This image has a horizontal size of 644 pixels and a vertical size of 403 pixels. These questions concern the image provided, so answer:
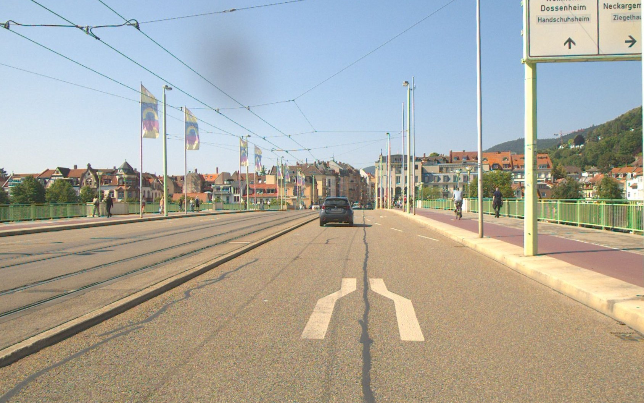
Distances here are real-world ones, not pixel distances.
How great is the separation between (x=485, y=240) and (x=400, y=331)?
11785 millimetres

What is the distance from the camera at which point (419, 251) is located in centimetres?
1750

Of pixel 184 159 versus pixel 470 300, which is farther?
pixel 184 159

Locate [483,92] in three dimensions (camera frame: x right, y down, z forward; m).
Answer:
(5.36, -3.44, 20.27)

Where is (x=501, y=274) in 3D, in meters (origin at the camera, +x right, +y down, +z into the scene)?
(3.60, 1.40, 12.27)

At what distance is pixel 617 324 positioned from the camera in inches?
294

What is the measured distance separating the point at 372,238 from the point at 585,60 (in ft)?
35.9

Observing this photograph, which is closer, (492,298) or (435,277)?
(492,298)

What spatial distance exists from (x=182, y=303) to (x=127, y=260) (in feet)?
20.5

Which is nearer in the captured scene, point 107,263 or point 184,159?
point 107,263

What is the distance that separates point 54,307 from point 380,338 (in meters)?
4.45

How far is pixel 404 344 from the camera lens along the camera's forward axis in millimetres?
6494

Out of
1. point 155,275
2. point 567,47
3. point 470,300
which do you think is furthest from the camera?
point 567,47

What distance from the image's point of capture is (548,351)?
617 centimetres

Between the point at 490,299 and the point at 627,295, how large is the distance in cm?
191

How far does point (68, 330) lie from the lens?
6.87m

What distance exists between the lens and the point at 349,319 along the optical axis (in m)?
7.84

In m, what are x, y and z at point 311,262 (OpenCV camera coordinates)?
(-0.25, 1.36, 14.58)

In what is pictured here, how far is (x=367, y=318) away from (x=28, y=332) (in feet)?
12.7

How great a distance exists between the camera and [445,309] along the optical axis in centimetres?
842

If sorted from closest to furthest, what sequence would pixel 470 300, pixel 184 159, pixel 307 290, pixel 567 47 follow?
pixel 470 300 < pixel 307 290 < pixel 567 47 < pixel 184 159

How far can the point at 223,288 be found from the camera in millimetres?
10413

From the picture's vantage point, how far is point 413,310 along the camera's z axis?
8.34 meters
